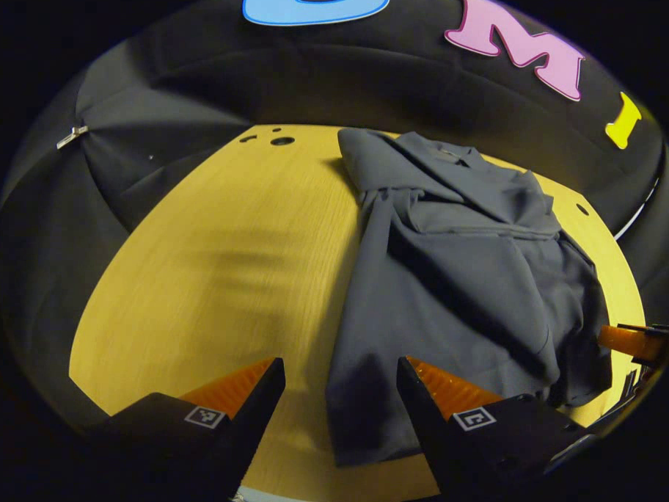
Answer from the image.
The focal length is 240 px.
(1) Guess how far point (183,215) is from the lens. Round it.
Solution: By my estimate, point (183,215) is 29 centimeters from the camera.
(2) From this vantage point, how far off is point (428,422)? Round it.
Solution: The distance between the camera and point (428,422) comes out to 7 centimeters.
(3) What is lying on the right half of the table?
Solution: A dark grey garment
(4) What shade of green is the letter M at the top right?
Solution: It's not green; it's pink.
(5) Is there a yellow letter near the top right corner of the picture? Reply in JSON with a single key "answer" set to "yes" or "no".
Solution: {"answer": "yes"}
(6) Estimate the camera's range to the shirt at (461,283). Round it.
Solution: The shirt at (461,283) appears at a camera distance of 19 centimeters.
